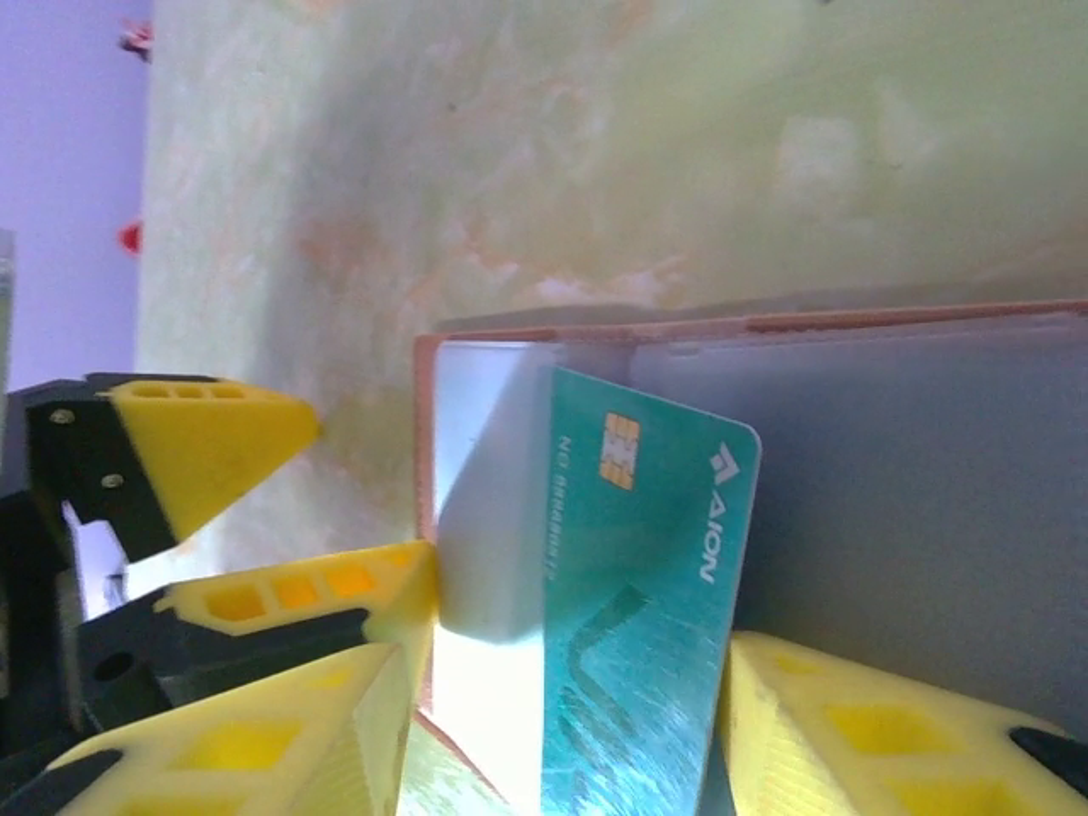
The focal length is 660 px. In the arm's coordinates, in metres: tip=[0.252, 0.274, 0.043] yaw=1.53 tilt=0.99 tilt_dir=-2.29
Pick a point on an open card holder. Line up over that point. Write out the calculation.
Open card holder: at (952, 442)
Where the gripper would land: (634, 650)
Error right in the image ≈ 0.042 m
Error up in the image ≈ 0.030 m
Image right, in the arm's axes = (cos(yaw), sin(yaw)) = (cos(1.53), sin(1.53)) = (0.041, 0.999)
Image up, in the arm's axes = (-sin(yaw), cos(yaw)) = (-0.999, 0.041)
Move = error right × image right + error up × image up = 0.042 × (0.041, 0.999) + 0.030 × (-0.999, 0.041) = (-0.028, 0.043) m
Goal = tip + move = (0.252, 0.274) + (-0.028, 0.043) = (0.224, 0.317) m
Distance to move = √((-0.028)² + 0.043²) = 0.051 m
Lined up before moving (within 0.02 m)? 0.051 ≥ 0.02, so no
